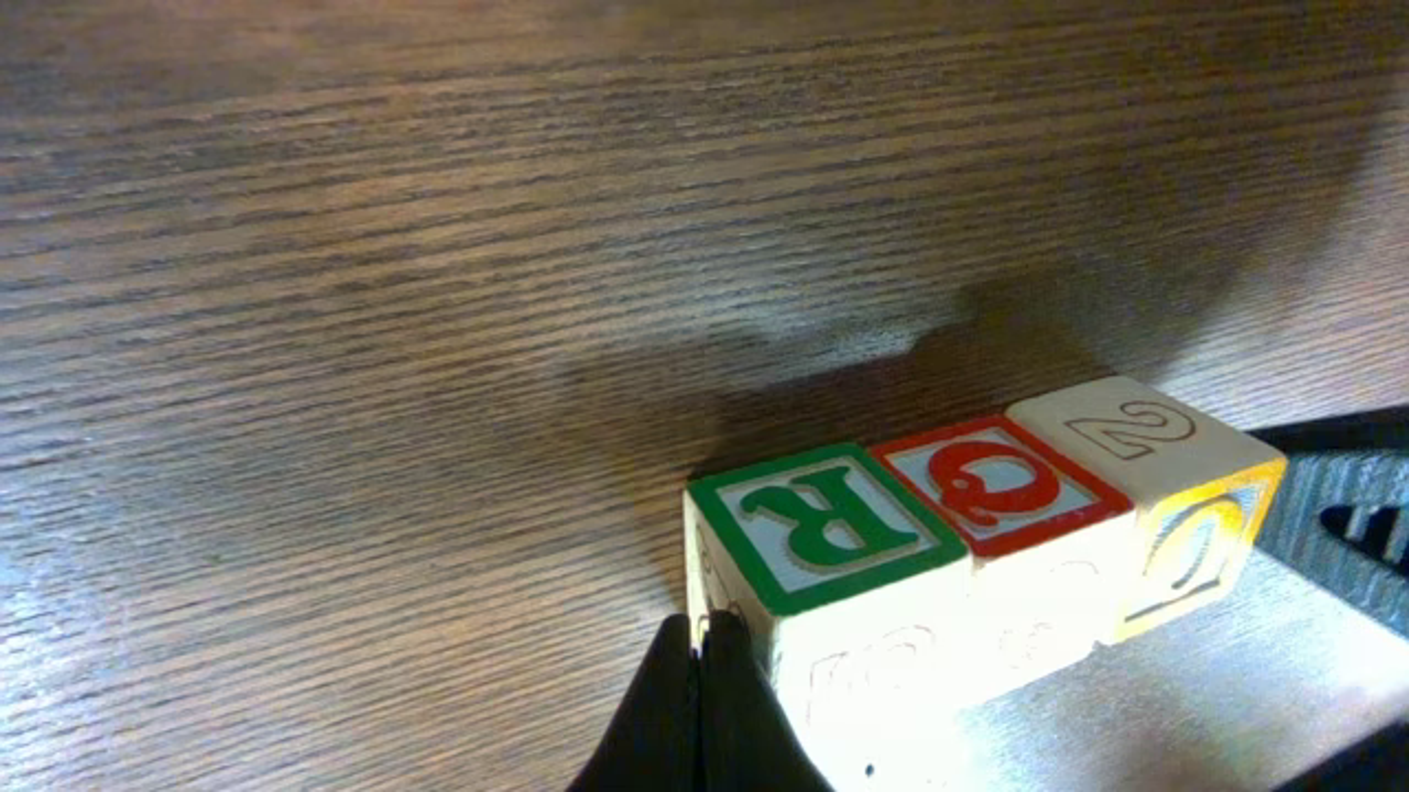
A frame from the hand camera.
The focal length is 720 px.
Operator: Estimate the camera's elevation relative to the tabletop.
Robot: The camera is at 84 mm.
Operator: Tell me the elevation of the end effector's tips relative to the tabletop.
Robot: I'd estimate 20 mm.
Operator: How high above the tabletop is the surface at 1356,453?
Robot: Its height is 34 mm.
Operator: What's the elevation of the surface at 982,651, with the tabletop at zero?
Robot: Its height is 30 mm.
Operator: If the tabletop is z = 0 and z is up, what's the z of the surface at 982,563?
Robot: Its height is 29 mm.
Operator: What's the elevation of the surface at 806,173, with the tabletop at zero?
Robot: It's 0 mm up.
